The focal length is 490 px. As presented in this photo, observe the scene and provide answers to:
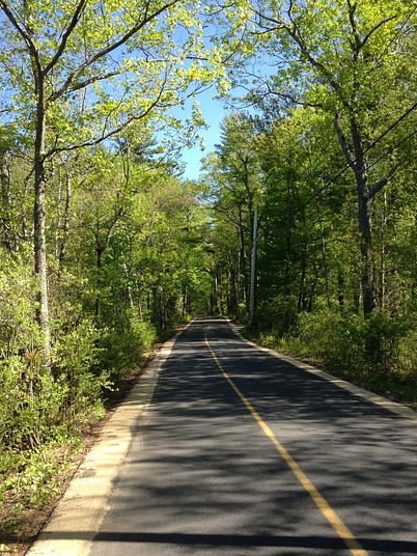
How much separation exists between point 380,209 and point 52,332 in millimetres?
18303

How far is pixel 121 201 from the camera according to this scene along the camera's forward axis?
13.2m

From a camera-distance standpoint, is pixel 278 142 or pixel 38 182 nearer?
pixel 38 182

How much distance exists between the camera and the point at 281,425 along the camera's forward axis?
818 cm

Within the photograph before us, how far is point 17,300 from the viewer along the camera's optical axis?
624 centimetres

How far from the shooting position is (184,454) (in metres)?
6.80

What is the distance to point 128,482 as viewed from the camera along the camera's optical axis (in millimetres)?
5832

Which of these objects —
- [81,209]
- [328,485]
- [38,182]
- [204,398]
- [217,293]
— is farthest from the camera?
[217,293]

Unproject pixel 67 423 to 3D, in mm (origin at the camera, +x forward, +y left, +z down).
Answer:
(7282, 2051, 2122)

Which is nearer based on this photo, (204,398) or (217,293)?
(204,398)

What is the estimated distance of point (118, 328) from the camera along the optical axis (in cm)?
1776

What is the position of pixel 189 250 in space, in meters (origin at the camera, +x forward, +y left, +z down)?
(44.75, 1.75, -2.51)

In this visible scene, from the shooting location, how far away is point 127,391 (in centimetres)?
1270

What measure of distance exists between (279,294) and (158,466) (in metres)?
29.8

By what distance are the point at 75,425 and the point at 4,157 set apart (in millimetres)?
8588

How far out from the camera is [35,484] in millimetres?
5203

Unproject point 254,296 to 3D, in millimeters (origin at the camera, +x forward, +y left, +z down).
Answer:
(37666, -3521, 1371)

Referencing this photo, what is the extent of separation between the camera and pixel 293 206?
1284 inches

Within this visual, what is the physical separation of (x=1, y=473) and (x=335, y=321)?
1627cm

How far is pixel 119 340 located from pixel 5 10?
10006mm

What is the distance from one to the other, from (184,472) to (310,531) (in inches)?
84.1

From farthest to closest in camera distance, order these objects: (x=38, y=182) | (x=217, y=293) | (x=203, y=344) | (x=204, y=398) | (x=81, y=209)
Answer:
1. (x=217, y=293)
2. (x=203, y=344)
3. (x=81, y=209)
4. (x=204, y=398)
5. (x=38, y=182)

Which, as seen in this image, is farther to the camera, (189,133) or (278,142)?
(278,142)
